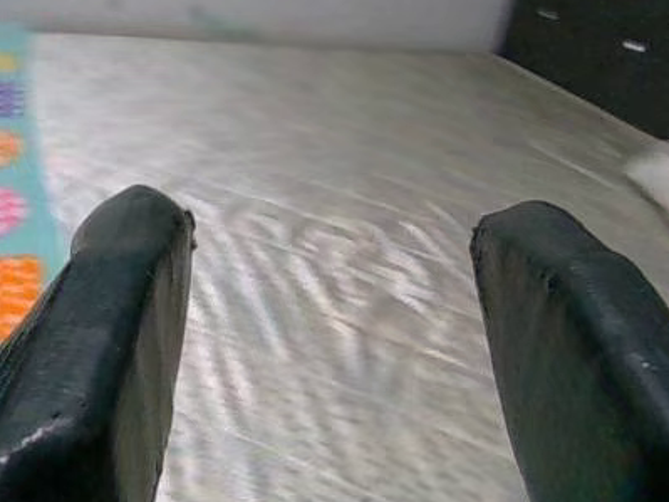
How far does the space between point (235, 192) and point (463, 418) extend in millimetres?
421

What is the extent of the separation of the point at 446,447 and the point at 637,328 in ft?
1.82

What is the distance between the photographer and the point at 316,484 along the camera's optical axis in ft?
1.76

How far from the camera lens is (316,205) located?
900 millimetres

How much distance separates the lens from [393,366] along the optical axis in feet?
2.20

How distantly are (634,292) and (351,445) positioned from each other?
526 millimetres

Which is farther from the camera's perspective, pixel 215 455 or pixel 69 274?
pixel 215 455

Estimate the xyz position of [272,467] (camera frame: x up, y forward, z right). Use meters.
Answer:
(-0.168, 0.543, -0.049)

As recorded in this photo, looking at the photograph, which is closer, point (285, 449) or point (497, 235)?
point (497, 235)

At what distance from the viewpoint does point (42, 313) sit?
69 mm

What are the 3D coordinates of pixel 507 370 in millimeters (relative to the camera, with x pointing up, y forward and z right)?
(-16, 96, 23)

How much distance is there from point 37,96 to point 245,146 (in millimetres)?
336

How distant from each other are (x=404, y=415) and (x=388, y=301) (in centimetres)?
16.7

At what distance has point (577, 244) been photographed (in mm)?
85

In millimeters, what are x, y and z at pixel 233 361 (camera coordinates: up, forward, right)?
(-101, 631, -94)

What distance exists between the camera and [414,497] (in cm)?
54.7

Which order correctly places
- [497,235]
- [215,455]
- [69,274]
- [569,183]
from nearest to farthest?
[69,274]
[497,235]
[215,455]
[569,183]

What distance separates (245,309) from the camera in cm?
69.6

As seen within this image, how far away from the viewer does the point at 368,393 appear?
63.3 centimetres

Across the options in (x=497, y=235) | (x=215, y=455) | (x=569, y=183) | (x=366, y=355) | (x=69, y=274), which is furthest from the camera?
(x=569, y=183)

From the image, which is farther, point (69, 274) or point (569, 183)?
point (569, 183)

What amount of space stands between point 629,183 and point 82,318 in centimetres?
122.3

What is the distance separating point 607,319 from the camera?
7.1 centimetres
